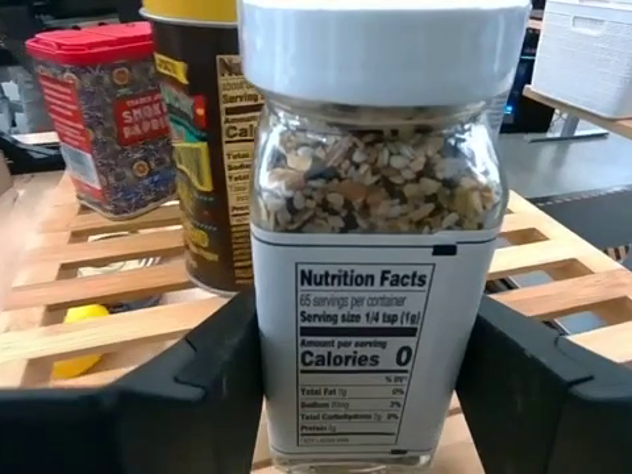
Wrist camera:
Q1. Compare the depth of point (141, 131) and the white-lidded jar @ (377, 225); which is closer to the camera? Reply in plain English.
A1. Looking at point (141, 131) and the white-lidded jar @ (377, 225), what sits nearer the lens is the white-lidded jar @ (377, 225).

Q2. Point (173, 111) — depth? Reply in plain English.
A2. From the viewpoint of this photo, point (173, 111) is 0.137 m away.

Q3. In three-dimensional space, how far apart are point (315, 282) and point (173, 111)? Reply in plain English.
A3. From point (315, 282) to point (173, 111) it is 0.094 m.

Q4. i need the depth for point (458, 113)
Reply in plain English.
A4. Point (458, 113) lies at roughly 0.060 m from the camera.

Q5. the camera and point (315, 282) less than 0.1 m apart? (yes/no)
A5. yes

